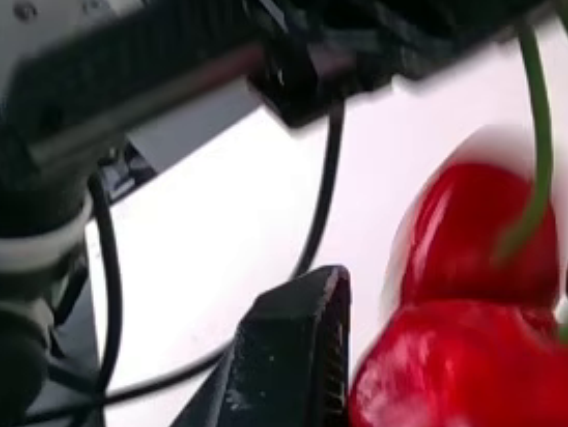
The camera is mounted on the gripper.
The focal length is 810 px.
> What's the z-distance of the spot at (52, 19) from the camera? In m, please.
0.213
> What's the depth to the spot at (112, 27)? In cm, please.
11.8
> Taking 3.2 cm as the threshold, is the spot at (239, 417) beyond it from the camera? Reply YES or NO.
YES
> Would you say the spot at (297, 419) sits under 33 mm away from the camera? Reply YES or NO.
NO
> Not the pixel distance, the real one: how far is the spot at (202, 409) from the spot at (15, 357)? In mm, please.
222
